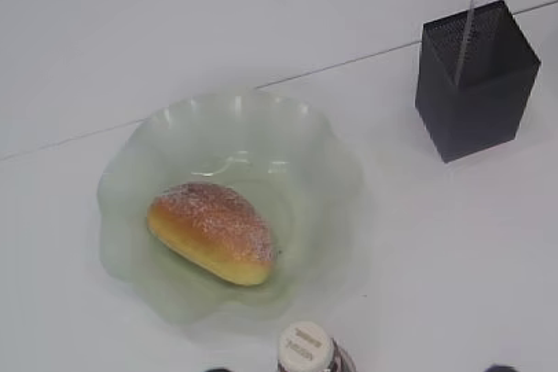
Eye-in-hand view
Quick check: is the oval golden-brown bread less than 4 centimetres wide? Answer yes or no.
No.
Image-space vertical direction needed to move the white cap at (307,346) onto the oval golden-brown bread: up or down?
Up.
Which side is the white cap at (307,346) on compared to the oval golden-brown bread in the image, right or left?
Right.
